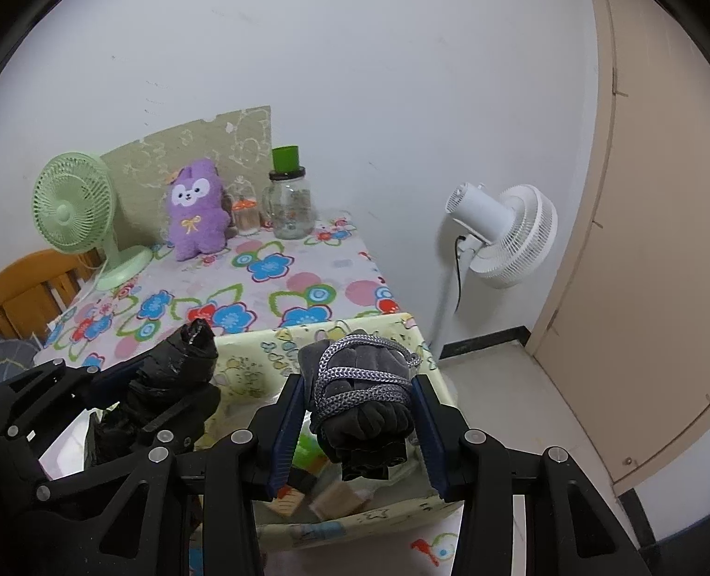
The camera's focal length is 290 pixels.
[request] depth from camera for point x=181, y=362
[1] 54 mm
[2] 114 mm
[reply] [2]
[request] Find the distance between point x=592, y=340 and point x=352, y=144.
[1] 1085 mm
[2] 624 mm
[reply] [1]
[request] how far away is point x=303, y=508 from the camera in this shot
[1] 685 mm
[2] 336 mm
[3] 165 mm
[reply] [3]
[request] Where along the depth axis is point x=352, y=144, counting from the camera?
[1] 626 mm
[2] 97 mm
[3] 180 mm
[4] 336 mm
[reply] [1]
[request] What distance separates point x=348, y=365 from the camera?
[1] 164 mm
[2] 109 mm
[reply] [2]
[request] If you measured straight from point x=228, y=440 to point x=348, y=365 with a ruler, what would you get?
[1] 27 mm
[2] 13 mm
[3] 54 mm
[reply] [3]
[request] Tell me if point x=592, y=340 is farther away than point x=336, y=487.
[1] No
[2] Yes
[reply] [2]
